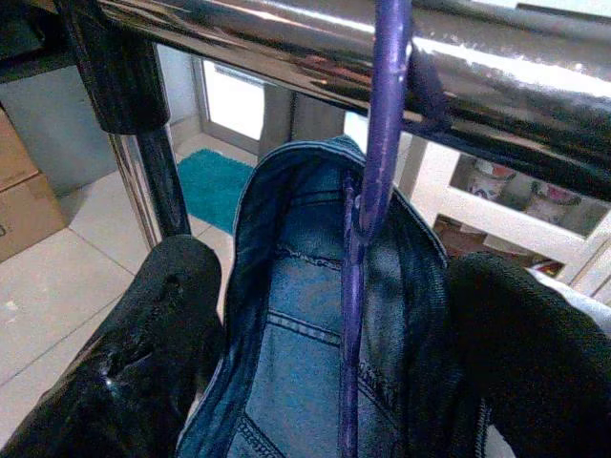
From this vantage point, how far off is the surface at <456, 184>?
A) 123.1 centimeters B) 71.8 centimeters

B) 71.8 centimeters

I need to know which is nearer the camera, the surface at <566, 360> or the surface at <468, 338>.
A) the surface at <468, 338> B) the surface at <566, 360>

B) the surface at <566, 360>

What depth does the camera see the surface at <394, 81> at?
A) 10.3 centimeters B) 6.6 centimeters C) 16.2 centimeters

B) 6.6 centimeters

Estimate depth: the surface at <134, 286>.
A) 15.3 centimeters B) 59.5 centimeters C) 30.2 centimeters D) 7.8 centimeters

D) 7.8 centimeters

